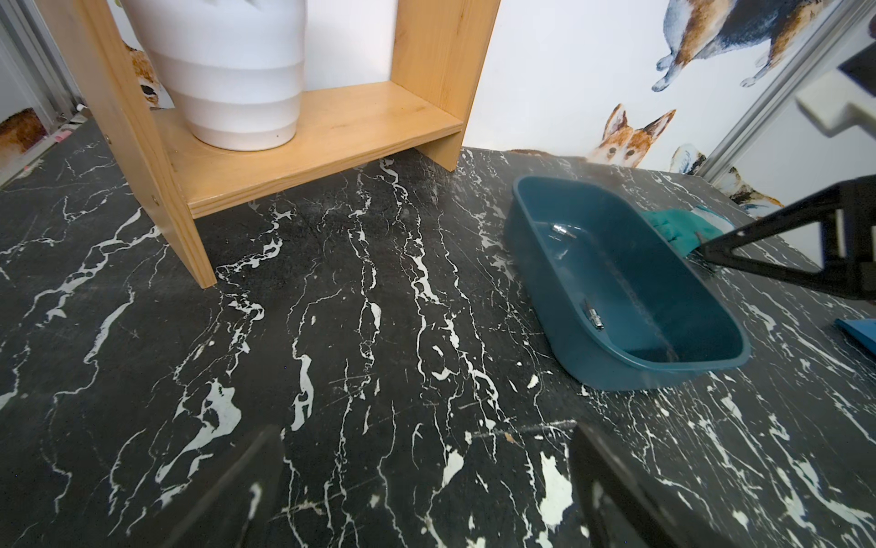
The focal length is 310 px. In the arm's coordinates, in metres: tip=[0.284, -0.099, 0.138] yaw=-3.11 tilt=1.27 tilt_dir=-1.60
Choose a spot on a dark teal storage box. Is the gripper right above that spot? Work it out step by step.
Dark teal storage box: pixel (670, 335)
Spot straight below the gripper: (383, 518)
Offset right in the picture ≈ 0.280 m
Offset up in the picture ≈ 0.146 m
Picture right, in the arm's axes = (cos(yaw), sin(yaw)) = (cos(-3.11), sin(-3.11)) = (-1.000, -0.032)
Picture up, in the arm's axes = (-sin(yaw), cos(yaw)) = (0.032, -1.000)
Move = offset right × picture right + offset up × picture up = 0.280 × (-1.000, -0.032) + 0.146 × (0.032, -1.000) = (-0.275, -0.155) m
New position = tip + move = (0.284, -0.099) + (-0.275, -0.155) = (0.009, -0.254) m
Length of the move = √((-0.275)² + (-0.155)²) = 0.316 m
Lined up (within 0.02 m)? 0.316 ≥ 0.02, so no
